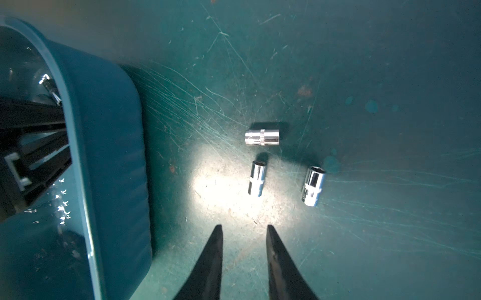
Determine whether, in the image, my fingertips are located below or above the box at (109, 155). Below
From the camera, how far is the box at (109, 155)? 4.7 in
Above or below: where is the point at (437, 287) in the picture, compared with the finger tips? Below
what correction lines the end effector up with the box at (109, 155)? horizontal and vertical Left: 3.7 in; up: 1.1 in
